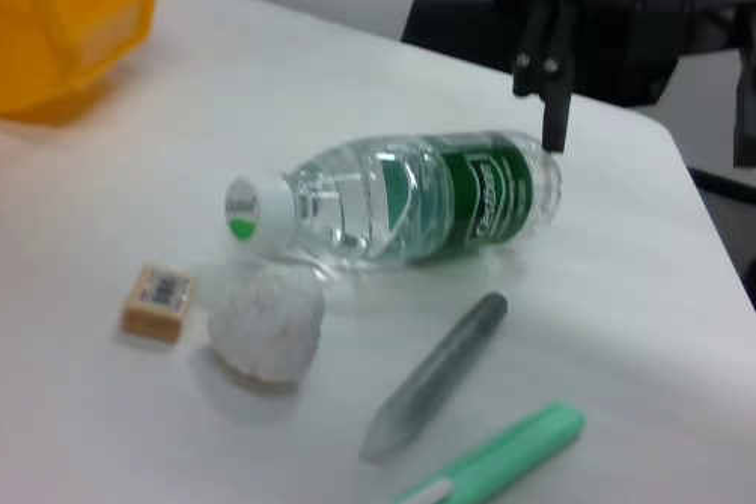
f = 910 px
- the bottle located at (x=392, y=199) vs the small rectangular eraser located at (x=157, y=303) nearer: small rectangular eraser
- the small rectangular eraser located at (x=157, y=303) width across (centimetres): 2.3
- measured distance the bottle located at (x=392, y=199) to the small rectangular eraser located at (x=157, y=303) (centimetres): 11.7
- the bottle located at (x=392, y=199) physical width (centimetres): 5.8
